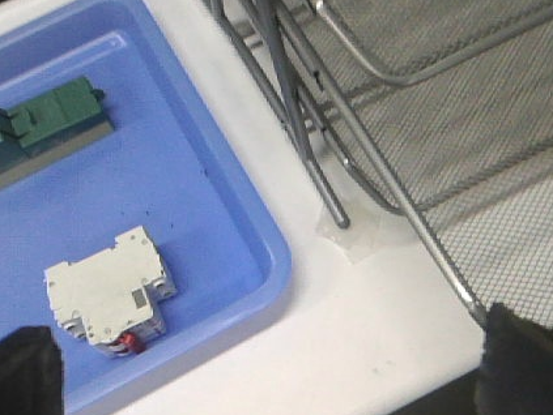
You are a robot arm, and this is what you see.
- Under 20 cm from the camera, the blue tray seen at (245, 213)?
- no
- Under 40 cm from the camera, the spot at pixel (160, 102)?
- no
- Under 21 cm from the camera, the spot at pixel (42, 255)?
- no
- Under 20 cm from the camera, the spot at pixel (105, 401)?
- no
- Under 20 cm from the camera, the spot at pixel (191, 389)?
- no
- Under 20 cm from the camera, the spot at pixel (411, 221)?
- no
